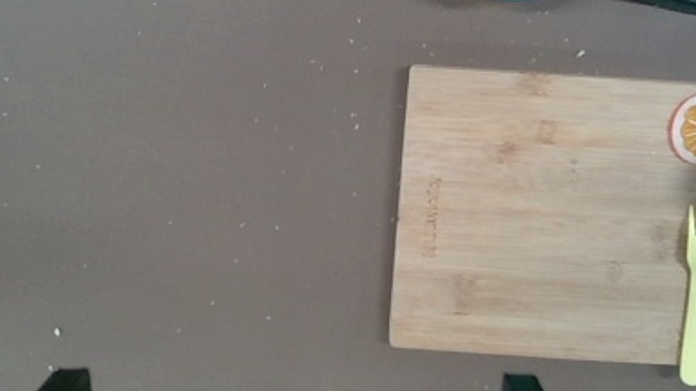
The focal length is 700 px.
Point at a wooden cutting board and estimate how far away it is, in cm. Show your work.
Position in the image: (546, 187)
Edges: (602, 359), (620, 80)
Size in pixels = √((620 - 602)² + (359 - 80)²) = 280 px
Physical size ≈ 23.7 cm
Depth = focal length · physical size / size in pixels = 700 · 23.7 / 280 = 59.2 cm
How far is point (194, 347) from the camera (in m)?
0.608
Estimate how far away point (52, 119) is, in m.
0.570
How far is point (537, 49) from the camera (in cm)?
54.4
